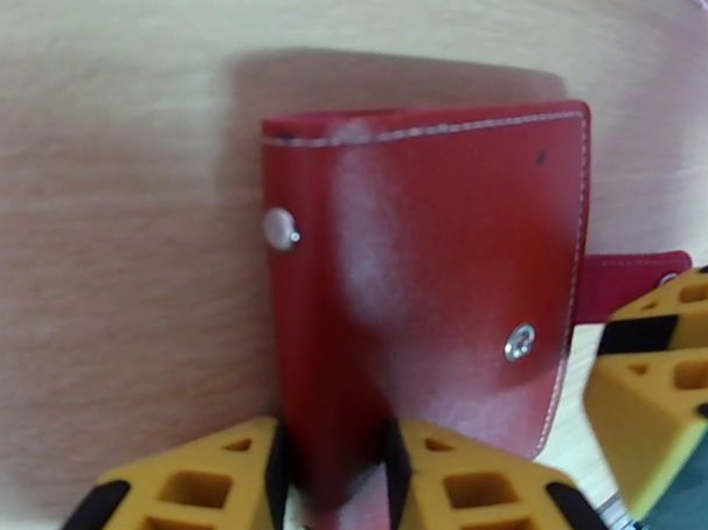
(1) In this photo, which edge of the wallet faces toward the silver stud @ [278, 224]: left or right?
Solution: left
(2) Moving a pointer leftward across the image, is the silver stud reached after the wallet?
Solution: yes
